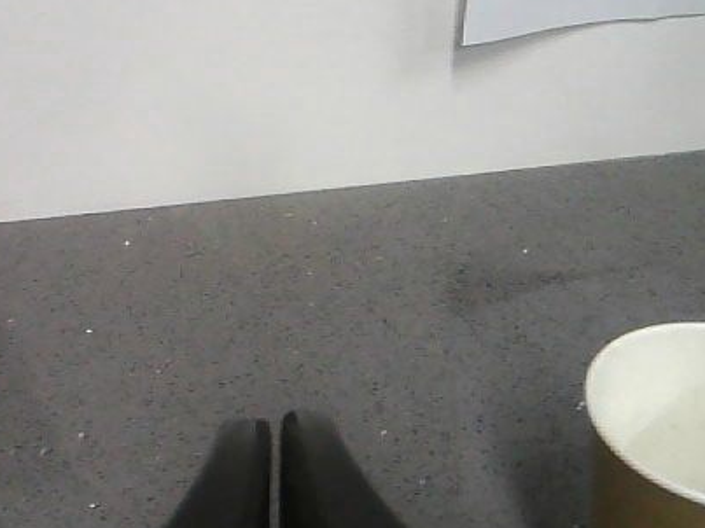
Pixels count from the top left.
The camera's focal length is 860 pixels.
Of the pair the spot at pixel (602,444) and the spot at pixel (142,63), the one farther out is the spot at pixel (142,63).
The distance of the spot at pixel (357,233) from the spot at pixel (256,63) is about 14.4 centimetres.
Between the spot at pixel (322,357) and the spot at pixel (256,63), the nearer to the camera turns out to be the spot at pixel (322,357).
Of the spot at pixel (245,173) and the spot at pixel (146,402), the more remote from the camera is the spot at pixel (245,173).
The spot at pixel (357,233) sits 63.1 centimetres from the camera.
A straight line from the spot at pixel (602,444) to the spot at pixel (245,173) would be 43.7 centimetres long.
